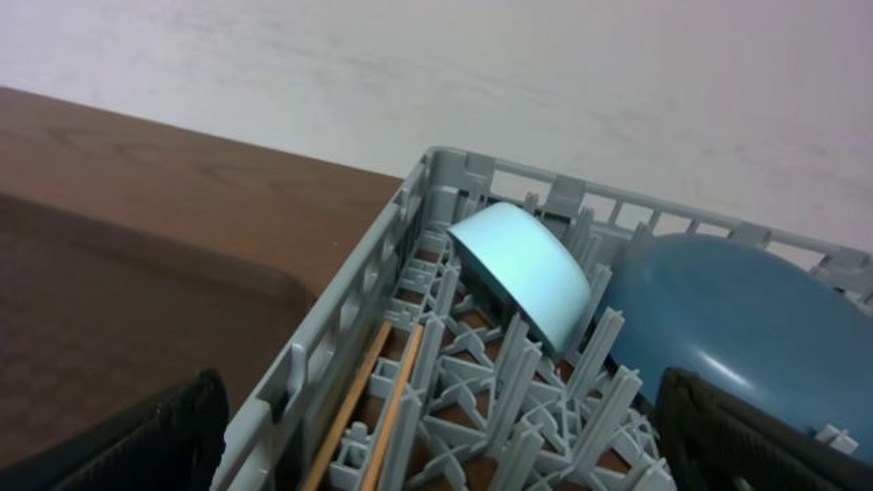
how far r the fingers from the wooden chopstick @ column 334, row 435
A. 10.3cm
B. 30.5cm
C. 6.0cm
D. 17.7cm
D. 17.7cm
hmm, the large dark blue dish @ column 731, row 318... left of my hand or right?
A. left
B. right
B. right
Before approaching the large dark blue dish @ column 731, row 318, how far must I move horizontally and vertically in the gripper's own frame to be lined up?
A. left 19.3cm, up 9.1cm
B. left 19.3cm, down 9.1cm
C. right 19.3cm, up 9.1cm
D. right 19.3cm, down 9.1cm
D. right 19.3cm, down 9.1cm
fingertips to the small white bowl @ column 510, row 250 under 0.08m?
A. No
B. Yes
A. No
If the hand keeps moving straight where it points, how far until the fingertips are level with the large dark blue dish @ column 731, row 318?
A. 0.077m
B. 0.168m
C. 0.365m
B. 0.168m
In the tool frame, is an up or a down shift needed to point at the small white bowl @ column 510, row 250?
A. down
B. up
A. down
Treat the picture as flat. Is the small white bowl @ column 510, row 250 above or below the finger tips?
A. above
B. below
A. above
